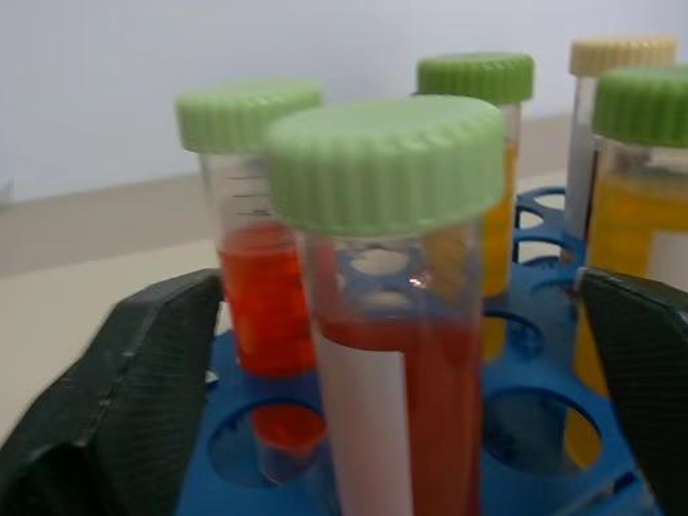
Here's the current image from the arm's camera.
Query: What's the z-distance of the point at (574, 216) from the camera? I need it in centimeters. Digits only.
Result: 20.6
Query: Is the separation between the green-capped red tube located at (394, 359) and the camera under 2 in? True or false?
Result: False
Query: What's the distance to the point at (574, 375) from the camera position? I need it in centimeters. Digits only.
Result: 13.0
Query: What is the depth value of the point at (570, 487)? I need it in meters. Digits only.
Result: 0.104
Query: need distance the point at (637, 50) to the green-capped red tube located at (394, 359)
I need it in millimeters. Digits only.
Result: 144
